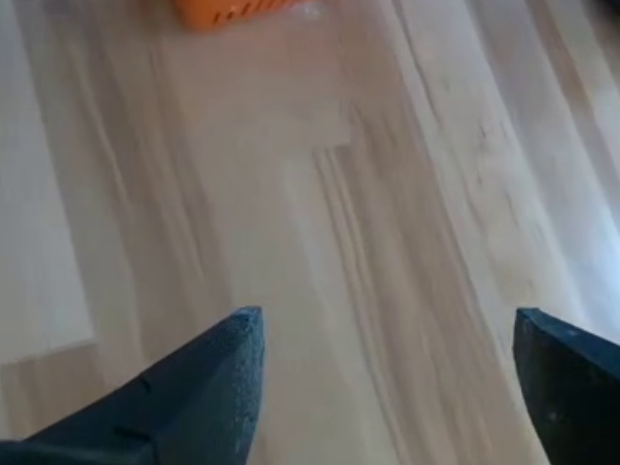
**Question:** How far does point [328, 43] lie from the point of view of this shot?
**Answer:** around 26.1 centimetres

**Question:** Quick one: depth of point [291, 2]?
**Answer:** around 25.6 centimetres

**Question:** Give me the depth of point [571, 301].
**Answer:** around 26.2 centimetres

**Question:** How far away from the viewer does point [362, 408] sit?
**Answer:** around 21.9 centimetres

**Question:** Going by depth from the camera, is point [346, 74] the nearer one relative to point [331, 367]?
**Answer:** no

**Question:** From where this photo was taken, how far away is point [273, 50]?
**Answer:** around 25.1 centimetres

